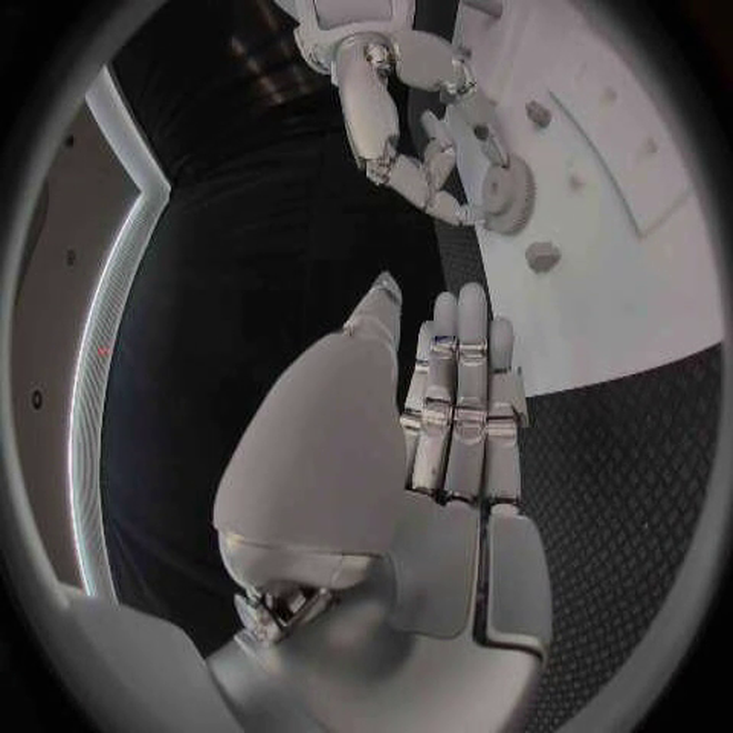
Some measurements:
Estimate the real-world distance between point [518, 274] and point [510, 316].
3.6 cm
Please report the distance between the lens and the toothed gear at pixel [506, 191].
13.1 cm
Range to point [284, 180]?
82.1 cm
